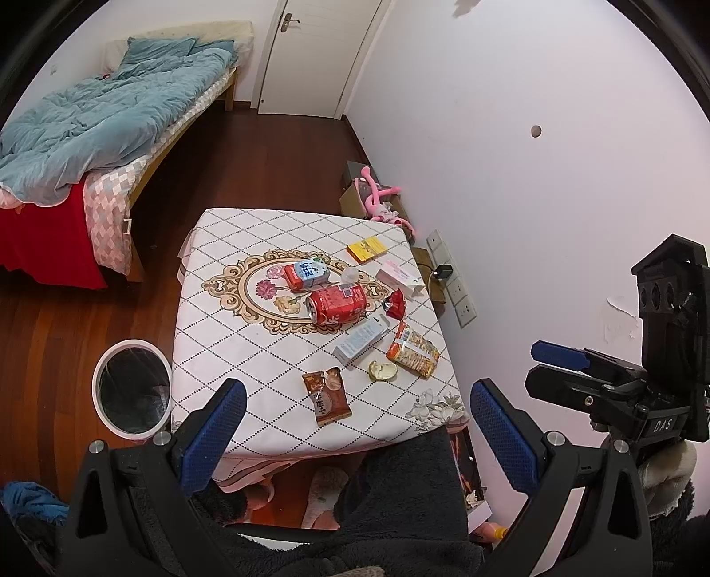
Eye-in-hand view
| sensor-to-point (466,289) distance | 96.4 cm. |
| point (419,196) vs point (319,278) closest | Point (319,278). |
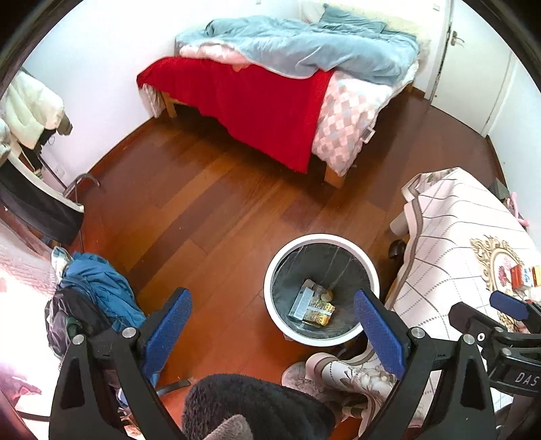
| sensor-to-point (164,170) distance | 101.8 cm. |
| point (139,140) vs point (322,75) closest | Point (322,75). |
